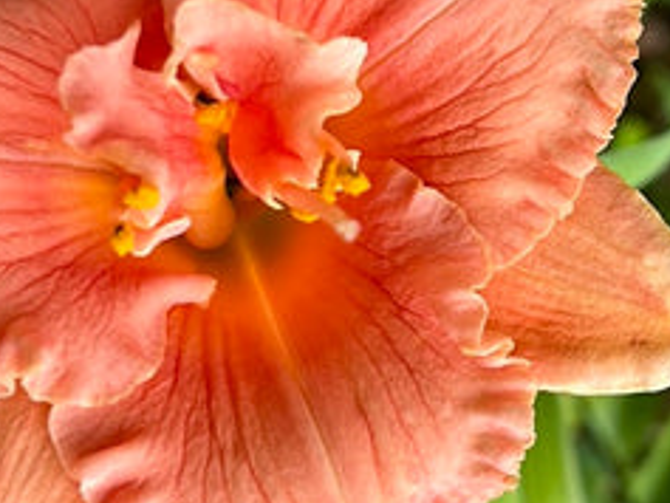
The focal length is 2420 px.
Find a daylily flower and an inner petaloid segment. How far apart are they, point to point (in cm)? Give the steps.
Daylily flower: at (221, 185), depth ~ 36.7 cm
Inner petaloid segment: at (216, 125), depth ~ 35.9 cm
Offset in the image plane ~ 0.9 cm
Depth offset = 36.7 - 35.9 = 0.8 cm
Straight-line distance = sqrt(offset in the image plane**2 + depth offset**2) = sqrt(0.9**2 + 0.8**2) = 1.2 cm
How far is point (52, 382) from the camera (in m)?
0.339
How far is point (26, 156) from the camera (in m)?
0.347
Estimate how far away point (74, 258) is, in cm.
35.1
